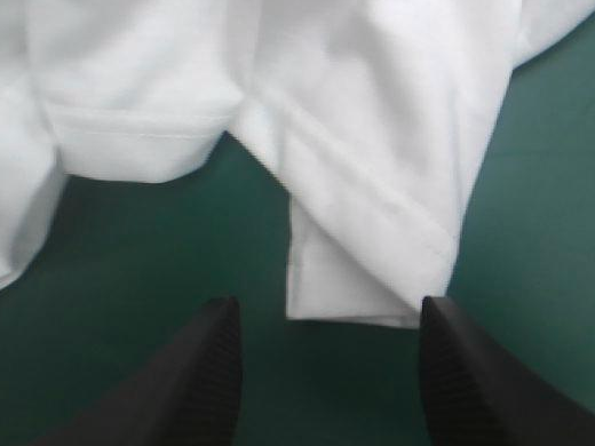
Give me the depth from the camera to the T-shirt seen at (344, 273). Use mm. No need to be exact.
169mm
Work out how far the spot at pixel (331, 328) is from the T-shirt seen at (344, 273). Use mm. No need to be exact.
17mm
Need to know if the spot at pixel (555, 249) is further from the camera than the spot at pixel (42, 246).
nope
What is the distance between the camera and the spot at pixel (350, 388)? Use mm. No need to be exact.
168mm
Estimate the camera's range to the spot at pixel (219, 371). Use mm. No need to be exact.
104mm
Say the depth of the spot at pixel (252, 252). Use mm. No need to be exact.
178mm
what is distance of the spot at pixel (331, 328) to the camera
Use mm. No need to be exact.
170mm
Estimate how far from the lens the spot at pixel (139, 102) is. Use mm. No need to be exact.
173mm
